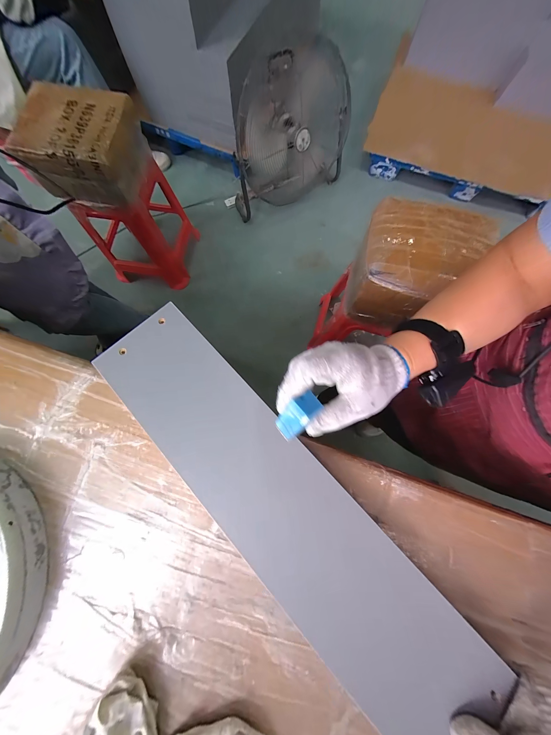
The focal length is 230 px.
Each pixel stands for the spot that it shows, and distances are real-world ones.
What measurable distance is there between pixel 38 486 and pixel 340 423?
0.361 meters

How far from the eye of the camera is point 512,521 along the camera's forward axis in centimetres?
28.1

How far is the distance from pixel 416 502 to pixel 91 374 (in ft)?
1.462

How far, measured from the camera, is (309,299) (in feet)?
4.186

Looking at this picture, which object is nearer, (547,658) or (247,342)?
(547,658)

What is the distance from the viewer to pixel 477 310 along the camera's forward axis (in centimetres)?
26.3

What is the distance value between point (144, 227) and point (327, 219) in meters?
0.967

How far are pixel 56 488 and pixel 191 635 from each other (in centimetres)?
22.5

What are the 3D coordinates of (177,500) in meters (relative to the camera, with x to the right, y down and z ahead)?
(-0.117, 0.159, 0.280)

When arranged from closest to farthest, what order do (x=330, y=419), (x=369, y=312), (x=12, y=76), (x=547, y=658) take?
(x=330, y=419) → (x=547, y=658) → (x=369, y=312) → (x=12, y=76)

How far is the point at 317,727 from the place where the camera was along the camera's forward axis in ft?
0.777

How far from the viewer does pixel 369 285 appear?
59.5 centimetres

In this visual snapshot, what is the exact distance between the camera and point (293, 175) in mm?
1431

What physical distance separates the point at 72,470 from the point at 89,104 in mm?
1102

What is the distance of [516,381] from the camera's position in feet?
1.002

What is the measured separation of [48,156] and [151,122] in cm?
108.6

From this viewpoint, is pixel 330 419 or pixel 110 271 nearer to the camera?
pixel 330 419

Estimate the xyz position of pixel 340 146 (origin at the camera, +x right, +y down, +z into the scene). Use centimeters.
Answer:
(34.8, -118.2, 124.7)

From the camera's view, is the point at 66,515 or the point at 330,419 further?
the point at 66,515

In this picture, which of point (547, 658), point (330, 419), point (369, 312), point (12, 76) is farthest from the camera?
point (12, 76)

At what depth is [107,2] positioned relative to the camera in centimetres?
105.5

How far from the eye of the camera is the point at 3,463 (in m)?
0.278

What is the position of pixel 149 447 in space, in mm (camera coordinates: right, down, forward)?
(-157, 100, 291)
